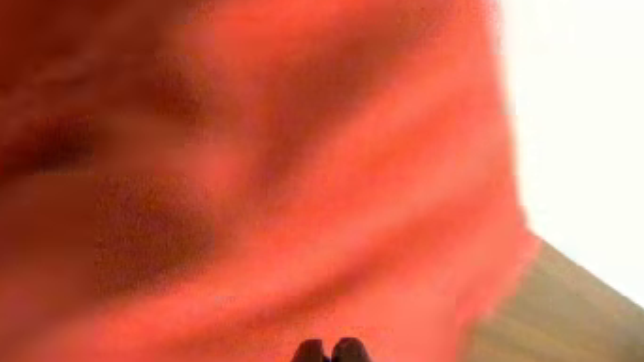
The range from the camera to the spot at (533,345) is 54 cm.
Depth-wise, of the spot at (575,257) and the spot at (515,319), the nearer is the spot at (515,319).
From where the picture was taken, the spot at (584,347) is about 62 cm away.
